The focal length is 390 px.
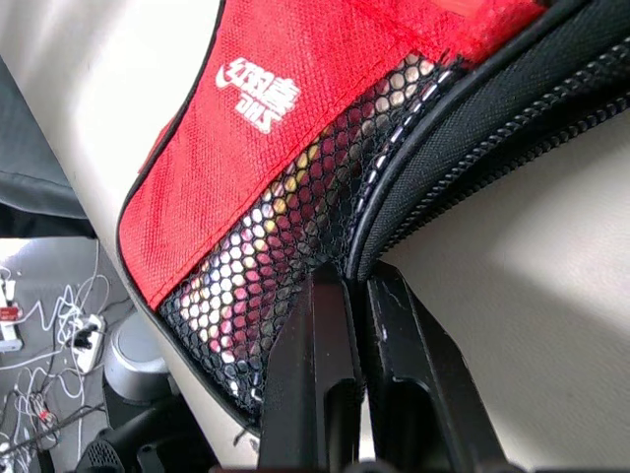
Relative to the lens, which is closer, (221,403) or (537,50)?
(537,50)

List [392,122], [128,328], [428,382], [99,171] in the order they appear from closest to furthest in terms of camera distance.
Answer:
1. [428,382]
2. [392,122]
3. [99,171]
4. [128,328]

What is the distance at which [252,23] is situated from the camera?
0.376 feet

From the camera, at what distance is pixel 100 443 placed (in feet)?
0.871

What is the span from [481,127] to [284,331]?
5.2 cm

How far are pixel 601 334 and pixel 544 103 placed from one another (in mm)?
56

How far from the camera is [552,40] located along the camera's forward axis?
65mm

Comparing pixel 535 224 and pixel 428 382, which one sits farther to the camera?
pixel 535 224

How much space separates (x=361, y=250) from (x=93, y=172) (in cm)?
21.4

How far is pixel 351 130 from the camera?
0.295 ft

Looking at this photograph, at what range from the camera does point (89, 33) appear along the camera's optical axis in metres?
0.250

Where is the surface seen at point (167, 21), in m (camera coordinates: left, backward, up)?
(0.074, -0.199, 0.112)

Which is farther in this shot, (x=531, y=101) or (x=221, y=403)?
(x=221, y=403)

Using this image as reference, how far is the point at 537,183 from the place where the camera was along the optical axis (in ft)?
0.312

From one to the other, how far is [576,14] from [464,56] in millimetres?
18

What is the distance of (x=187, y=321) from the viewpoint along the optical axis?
119 millimetres

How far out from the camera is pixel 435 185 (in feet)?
0.244

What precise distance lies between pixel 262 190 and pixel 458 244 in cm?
5.5

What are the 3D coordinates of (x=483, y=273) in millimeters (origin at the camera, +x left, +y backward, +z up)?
(-45, -101, -10)

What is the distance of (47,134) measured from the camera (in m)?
0.276

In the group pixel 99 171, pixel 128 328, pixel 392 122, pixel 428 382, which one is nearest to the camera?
pixel 428 382

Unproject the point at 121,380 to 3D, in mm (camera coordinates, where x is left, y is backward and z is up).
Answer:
(162, -330, -124)

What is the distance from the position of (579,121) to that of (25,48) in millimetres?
389
